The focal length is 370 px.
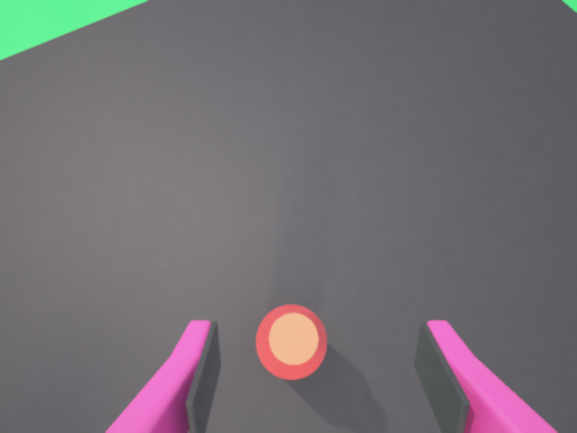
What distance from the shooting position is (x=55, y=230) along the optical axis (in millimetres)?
392

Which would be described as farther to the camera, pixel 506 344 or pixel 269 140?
pixel 269 140

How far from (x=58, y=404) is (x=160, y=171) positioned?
24.3 centimetres

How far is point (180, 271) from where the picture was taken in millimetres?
380

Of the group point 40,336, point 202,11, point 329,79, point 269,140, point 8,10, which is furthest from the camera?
point 8,10

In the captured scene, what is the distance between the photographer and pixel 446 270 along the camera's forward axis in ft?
1.266

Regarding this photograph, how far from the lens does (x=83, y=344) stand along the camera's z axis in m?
0.353

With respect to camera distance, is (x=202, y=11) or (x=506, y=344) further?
(x=202, y=11)

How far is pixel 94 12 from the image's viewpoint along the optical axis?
1.493 metres

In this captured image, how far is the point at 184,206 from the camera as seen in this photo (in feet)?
1.327

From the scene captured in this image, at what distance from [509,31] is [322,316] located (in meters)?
0.460

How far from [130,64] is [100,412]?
39.3 centimetres

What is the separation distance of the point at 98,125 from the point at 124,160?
5.9cm

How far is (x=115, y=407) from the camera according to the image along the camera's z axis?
33.5 centimetres

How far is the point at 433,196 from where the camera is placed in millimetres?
415

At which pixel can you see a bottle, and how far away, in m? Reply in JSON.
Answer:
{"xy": [291, 342], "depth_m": 0.224}

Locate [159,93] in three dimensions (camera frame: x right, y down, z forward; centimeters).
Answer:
(-15.8, -15.1, 45.6)

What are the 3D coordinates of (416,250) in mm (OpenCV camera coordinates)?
(135, 36, 392)
